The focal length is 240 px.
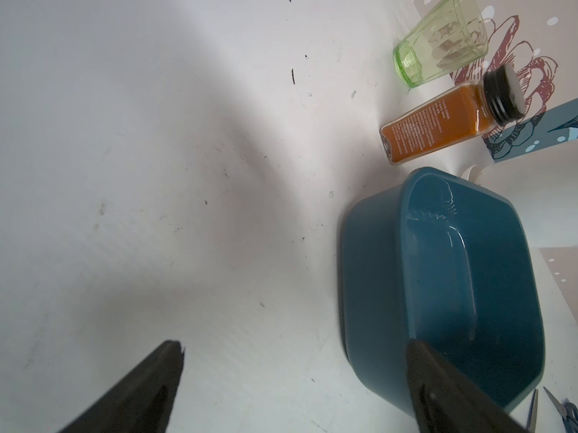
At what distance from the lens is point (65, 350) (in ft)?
0.351

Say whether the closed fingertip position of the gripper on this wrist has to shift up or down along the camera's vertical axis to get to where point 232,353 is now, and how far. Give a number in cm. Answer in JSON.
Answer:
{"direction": "down", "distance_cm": 2.5}

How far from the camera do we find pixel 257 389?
147 millimetres

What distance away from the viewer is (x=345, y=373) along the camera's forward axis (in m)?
0.184

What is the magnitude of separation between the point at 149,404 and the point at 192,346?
0.184 ft

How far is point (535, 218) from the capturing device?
0.270 m

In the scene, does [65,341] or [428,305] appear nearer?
[65,341]

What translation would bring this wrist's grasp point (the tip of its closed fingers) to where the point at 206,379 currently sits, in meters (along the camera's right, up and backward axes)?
(-0.047, -0.033, -0.037)

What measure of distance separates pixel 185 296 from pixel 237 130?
103 millimetres

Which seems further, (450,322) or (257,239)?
(450,322)

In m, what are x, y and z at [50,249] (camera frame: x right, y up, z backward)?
(-0.104, -0.013, -0.109)

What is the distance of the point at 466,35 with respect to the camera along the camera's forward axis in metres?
0.243

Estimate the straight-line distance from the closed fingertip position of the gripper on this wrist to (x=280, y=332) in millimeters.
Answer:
69

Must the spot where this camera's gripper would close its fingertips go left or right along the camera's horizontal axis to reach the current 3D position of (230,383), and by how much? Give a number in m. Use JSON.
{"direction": "left", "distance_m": 0.036}

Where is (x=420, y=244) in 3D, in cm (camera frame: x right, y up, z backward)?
(13.7, -2.7, -24.9)

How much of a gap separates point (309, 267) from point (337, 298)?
3.6 cm

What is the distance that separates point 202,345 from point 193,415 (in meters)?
0.031

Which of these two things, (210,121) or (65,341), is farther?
(210,121)

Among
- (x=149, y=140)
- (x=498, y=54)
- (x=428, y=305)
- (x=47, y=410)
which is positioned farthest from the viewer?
(x=498, y=54)

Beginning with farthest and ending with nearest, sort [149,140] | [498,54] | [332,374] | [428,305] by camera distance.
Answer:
1. [498,54]
2. [428,305]
3. [332,374]
4. [149,140]

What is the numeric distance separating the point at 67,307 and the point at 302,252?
12.8 centimetres

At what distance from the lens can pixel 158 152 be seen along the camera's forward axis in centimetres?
13.8

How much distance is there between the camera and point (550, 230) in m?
0.264

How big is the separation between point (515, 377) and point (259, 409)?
23.1 cm

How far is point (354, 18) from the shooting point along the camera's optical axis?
26.8cm

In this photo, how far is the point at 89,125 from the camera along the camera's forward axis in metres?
0.123

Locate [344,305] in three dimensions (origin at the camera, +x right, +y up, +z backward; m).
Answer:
(0.042, -0.062, -0.182)
